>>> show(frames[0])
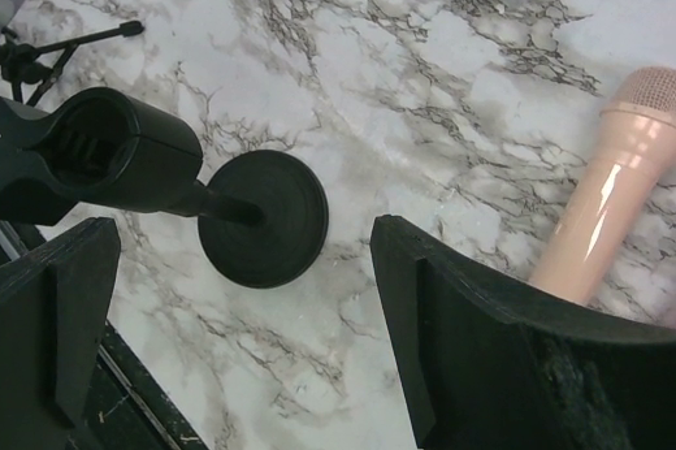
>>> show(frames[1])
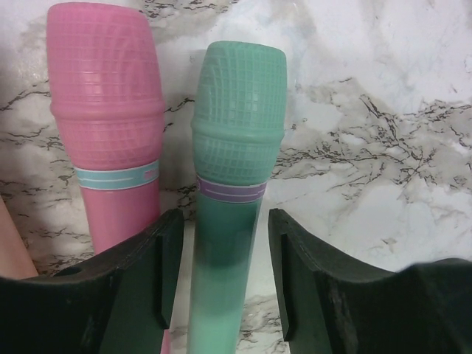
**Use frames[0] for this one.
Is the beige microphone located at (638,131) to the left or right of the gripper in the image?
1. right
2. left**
1. right

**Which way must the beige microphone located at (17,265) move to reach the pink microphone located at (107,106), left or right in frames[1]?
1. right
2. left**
1. right

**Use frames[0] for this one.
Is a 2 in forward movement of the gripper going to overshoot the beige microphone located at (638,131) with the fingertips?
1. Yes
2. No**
2. No

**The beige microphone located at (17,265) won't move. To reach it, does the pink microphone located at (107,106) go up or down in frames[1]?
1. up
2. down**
2. down

